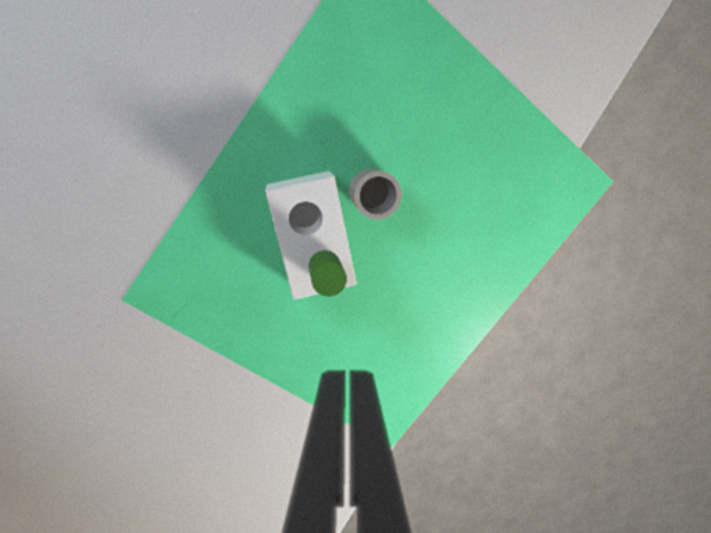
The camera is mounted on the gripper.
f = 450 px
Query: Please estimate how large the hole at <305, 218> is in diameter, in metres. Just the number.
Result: 0.026
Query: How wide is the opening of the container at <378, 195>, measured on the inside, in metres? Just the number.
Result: 0.030
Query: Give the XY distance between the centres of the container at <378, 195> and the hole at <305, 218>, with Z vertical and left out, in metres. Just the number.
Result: 0.060
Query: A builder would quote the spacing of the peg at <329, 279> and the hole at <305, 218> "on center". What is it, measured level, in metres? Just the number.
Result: 0.041
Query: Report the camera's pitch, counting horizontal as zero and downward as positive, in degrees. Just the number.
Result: 71
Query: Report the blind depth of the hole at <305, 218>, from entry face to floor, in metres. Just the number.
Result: 0.028
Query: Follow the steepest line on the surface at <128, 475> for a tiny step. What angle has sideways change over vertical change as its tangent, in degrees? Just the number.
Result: 90
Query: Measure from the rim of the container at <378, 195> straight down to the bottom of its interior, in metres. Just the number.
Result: 0.028
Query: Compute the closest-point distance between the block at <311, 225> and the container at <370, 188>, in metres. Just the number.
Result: 0.013
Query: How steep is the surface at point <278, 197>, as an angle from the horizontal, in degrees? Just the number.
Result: 1
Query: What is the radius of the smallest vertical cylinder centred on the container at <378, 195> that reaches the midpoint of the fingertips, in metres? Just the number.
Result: 0.061
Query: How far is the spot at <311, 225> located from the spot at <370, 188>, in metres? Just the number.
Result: 0.059
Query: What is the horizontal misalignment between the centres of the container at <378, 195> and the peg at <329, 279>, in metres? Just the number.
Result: 0.069
